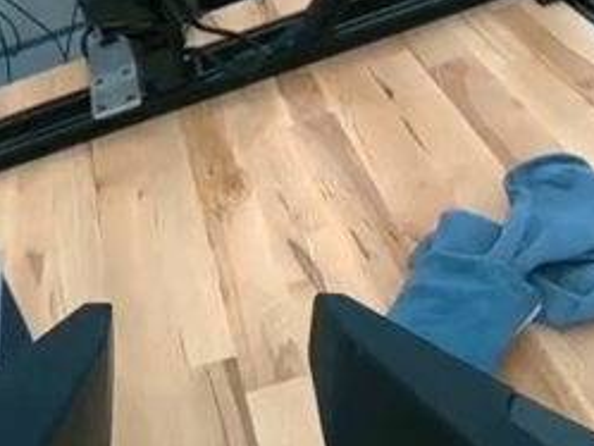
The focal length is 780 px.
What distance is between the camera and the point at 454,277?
480 millimetres

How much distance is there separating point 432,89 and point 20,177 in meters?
0.401

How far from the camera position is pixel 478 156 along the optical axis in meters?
0.621

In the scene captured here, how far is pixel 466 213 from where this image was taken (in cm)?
51.1

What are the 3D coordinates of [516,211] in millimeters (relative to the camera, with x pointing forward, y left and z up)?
(513, -133, 8)

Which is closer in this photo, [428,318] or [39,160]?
[428,318]

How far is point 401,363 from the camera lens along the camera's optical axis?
84mm

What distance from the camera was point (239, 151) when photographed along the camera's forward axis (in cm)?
69.4

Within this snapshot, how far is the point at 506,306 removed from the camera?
1.551 ft

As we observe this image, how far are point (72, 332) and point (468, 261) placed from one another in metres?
0.415

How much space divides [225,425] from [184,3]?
421 mm

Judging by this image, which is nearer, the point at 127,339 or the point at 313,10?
the point at 127,339

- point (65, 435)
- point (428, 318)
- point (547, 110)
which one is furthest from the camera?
point (547, 110)

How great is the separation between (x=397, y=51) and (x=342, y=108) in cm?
9.5

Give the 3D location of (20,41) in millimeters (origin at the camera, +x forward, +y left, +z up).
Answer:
(2252, 847, 558)

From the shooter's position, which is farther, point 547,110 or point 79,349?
point 547,110

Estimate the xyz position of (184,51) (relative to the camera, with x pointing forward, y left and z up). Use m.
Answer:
(0.763, 0.113, 0.172)

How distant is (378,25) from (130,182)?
29.0cm

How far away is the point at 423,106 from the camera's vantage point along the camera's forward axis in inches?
26.89

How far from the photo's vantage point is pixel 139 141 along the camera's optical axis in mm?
741

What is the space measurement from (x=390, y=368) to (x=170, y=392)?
17.69 inches

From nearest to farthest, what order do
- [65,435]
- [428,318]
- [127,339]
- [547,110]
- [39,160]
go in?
[65,435] → [428,318] → [127,339] → [547,110] → [39,160]

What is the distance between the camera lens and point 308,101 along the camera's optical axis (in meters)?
0.728
